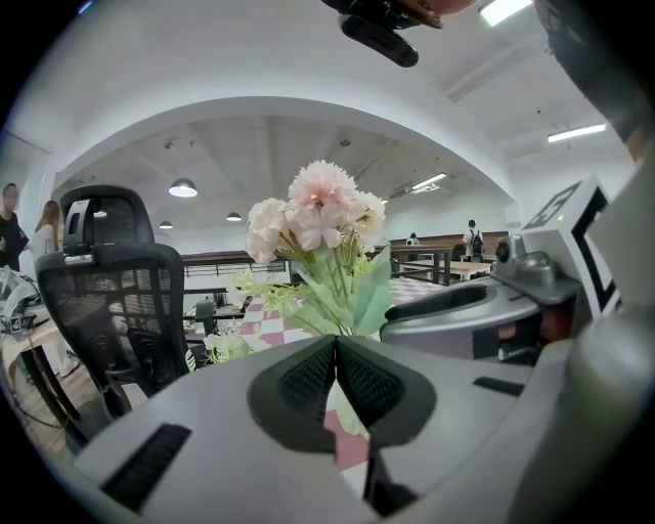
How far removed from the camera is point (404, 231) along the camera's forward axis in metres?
6.468

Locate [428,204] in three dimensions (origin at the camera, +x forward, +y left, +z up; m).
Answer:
(5.344, -3.893, 2.290)

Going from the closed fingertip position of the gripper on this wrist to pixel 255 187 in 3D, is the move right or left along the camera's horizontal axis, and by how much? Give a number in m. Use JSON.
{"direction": "left", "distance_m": 2.875}

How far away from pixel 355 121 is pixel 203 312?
6.232ft

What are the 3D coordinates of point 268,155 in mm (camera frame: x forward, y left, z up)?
(3484, 1658, 2856)

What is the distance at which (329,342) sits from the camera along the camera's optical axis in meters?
0.096

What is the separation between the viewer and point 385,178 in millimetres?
4801

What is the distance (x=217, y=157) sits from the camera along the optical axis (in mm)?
3023

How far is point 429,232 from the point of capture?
18.522 ft

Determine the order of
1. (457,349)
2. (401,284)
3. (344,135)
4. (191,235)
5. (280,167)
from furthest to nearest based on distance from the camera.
(191,235), (280,167), (344,135), (401,284), (457,349)

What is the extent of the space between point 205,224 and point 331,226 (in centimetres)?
724.6

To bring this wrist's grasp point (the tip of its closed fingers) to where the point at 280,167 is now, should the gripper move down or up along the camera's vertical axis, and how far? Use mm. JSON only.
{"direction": "up", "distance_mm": 2941}

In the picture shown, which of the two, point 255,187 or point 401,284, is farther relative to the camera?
point 255,187

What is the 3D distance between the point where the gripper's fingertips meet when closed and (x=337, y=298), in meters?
0.037

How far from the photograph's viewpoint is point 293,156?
3.676 meters

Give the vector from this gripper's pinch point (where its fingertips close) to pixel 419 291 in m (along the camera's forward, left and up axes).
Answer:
(0.659, -0.476, -0.110)

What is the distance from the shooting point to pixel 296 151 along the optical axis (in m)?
3.500

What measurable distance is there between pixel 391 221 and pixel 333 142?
4.778 m

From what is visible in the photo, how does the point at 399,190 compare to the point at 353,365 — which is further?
the point at 399,190

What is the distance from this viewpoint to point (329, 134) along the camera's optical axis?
9.400ft

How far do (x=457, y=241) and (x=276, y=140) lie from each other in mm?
6663

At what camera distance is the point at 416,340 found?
0.093 meters

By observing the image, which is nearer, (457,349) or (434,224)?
(457,349)

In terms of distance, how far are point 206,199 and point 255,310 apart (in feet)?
23.085

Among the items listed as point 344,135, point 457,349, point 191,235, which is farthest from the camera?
point 191,235

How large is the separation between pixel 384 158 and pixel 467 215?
361.3cm

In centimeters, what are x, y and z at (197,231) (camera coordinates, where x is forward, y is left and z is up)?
(505.5, 542.5, 120.7)
